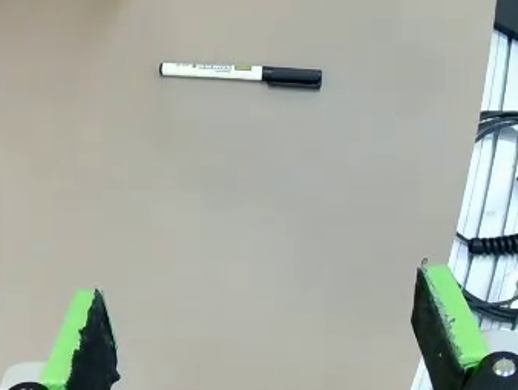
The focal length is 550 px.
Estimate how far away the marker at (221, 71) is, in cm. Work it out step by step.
Actual size ≈ 13.6 cm
Opposite edges: (160, 67), (320, 80)
Apparent size = √((320 − 160)² + (80 − 67)²) = 161 px
Depth = focal length × actual size / apparent size = 550 × 13.6 / 161 = 46.5 cm
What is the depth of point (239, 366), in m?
0.39
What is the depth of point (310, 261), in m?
0.41
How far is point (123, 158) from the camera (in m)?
0.45
